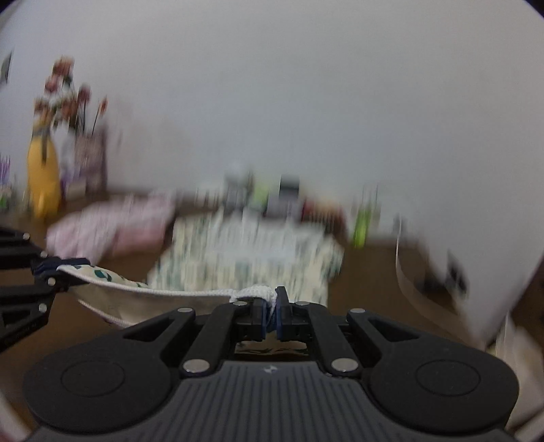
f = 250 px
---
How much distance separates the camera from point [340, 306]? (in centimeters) about 34.7 centimetres
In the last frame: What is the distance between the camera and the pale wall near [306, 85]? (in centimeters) about 61.6 centimetres
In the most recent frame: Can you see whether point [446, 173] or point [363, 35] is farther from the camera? point [446, 173]
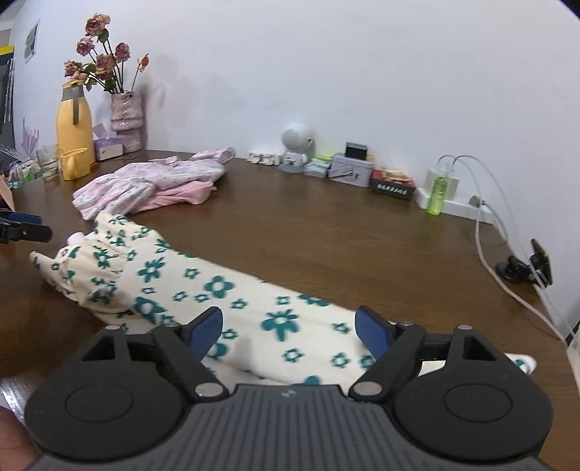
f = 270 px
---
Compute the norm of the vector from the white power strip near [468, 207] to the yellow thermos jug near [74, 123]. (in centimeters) about 114.4 centimetres
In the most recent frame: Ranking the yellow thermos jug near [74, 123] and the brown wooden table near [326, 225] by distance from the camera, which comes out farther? the yellow thermos jug
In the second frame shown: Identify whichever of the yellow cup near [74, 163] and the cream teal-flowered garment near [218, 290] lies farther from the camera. the yellow cup
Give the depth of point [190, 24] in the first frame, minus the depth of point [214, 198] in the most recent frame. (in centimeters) 10.3 centimetres
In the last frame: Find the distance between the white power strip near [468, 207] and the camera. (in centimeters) about 54.2 centimetres
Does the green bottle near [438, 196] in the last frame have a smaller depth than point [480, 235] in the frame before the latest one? yes
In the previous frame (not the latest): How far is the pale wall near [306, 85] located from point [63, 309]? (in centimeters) about 73.4 centimetres
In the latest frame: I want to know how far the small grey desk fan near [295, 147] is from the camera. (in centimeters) about 67.1 centimetres
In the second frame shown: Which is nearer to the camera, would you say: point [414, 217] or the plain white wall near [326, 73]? point [414, 217]
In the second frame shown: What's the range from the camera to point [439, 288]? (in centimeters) about 31.7 centimetres
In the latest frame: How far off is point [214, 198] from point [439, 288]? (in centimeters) about 41.3 centimetres
